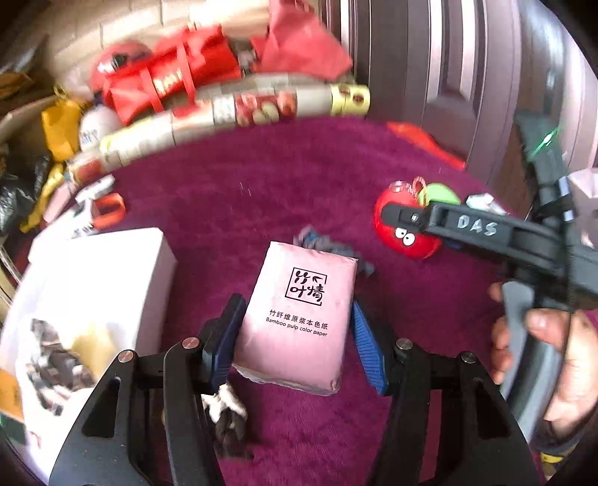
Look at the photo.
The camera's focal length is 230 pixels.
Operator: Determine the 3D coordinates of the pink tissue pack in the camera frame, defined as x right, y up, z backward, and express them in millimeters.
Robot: (-2, -40, -93)
